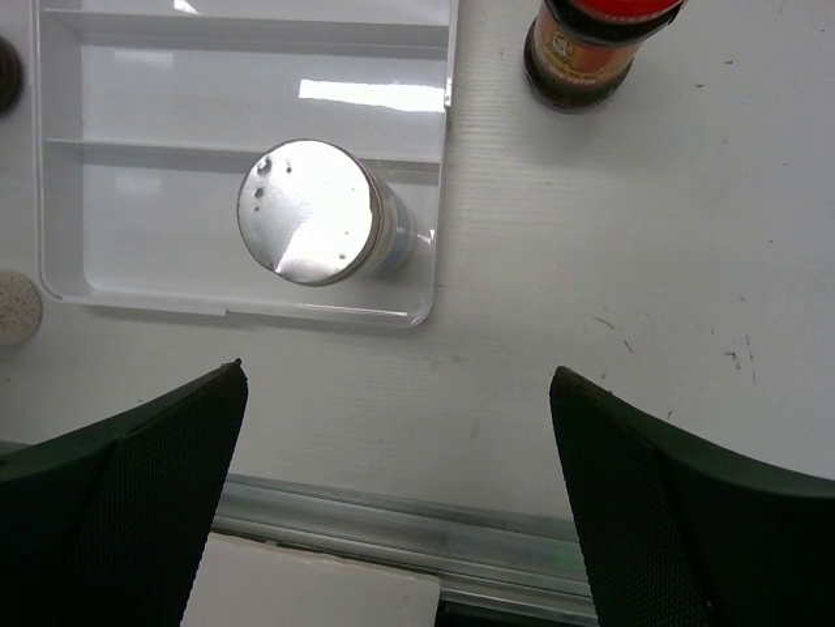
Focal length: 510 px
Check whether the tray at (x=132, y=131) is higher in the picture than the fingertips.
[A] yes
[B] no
[A] yes
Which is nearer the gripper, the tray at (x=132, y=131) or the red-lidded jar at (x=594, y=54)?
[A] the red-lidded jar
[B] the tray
[A] the red-lidded jar
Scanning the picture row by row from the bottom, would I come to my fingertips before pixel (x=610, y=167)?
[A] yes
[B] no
[A] yes
